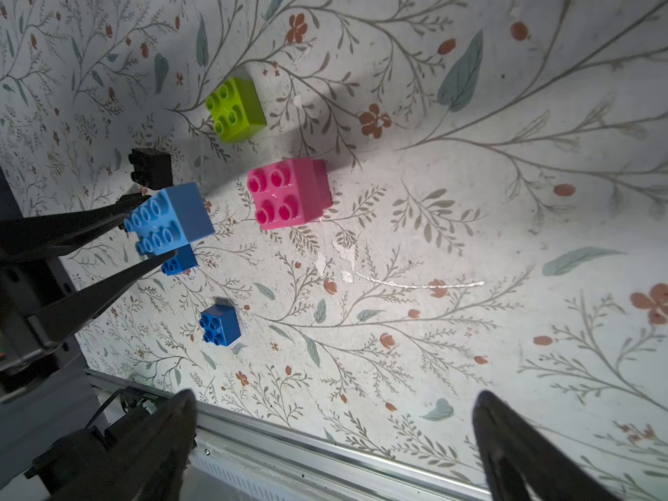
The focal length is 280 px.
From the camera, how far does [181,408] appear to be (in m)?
0.089

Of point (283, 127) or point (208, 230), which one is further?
point (283, 127)

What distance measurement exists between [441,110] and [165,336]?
41.9 cm

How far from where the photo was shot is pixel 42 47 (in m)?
0.336

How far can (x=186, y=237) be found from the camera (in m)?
0.163

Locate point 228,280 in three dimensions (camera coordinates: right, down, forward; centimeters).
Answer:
(-10.7, 2.8, 28.7)

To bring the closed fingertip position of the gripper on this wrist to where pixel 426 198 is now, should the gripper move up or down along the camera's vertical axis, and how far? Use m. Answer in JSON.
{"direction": "up", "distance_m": 0.078}

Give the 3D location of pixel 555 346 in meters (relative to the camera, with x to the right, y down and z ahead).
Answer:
(0.123, 0.050, 0.155)

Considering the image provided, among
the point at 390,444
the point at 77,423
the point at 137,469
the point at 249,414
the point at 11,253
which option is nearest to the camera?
the point at 137,469

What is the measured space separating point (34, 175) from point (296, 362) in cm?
54.0

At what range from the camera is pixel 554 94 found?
0.125 meters

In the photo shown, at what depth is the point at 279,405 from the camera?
304 millimetres

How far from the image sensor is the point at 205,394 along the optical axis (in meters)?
0.383

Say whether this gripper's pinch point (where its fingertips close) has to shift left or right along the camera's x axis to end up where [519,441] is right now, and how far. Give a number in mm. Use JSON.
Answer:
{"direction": "right", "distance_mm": 46}

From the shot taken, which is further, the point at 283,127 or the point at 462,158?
the point at 283,127

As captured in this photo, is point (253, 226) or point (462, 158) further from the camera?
point (253, 226)

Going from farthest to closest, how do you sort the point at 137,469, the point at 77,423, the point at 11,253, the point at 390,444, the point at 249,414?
the point at 77,423
the point at 249,414
the point at 390,444
the point at 11,253
the point at 137,469

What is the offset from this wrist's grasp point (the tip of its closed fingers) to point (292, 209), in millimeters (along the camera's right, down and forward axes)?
(-23, -68, 46)

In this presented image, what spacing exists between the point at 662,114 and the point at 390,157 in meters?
0.116

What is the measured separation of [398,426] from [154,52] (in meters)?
0.363

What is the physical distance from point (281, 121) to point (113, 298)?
155mm

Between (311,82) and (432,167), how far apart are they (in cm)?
9.4

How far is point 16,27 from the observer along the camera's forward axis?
353 mm

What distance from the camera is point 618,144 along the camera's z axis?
4.71 inches

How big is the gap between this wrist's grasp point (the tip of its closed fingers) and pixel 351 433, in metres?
0.196

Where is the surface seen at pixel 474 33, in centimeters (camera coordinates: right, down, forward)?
(6.8, -9.8, 13.3)

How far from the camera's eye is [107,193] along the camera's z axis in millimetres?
359
